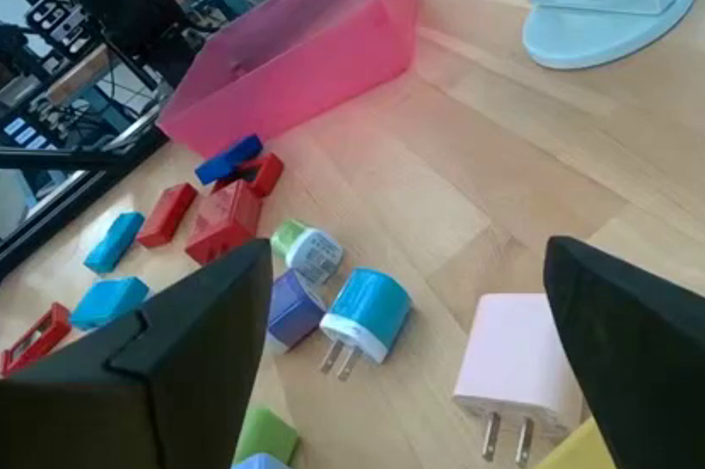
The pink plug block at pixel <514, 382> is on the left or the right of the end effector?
right
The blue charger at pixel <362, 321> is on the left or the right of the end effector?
left
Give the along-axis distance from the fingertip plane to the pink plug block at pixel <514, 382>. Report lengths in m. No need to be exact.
0.06m
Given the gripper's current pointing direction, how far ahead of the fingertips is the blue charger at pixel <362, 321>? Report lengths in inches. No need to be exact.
5in
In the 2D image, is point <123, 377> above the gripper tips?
no
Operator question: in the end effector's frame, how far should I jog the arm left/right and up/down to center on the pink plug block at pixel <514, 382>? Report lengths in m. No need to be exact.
0.04m right, 0.08m down
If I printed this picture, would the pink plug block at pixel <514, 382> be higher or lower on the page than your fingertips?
lower
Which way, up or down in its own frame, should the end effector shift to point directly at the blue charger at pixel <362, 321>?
down
